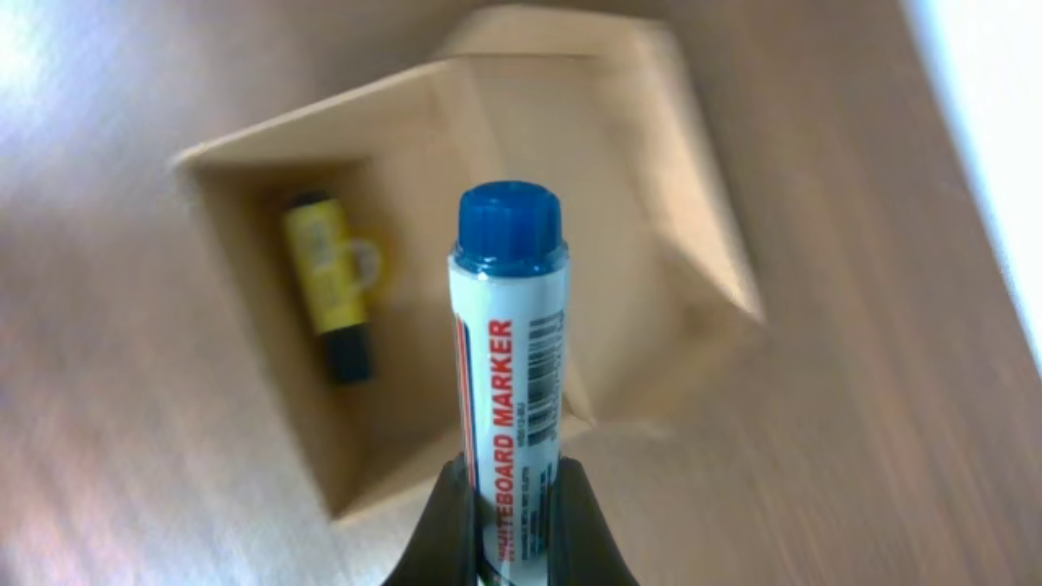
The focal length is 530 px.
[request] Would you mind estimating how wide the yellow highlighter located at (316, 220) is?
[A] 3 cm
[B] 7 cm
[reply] A
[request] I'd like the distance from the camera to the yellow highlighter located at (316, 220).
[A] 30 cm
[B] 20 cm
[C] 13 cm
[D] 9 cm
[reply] A
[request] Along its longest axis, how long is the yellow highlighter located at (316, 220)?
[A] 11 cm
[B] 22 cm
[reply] A
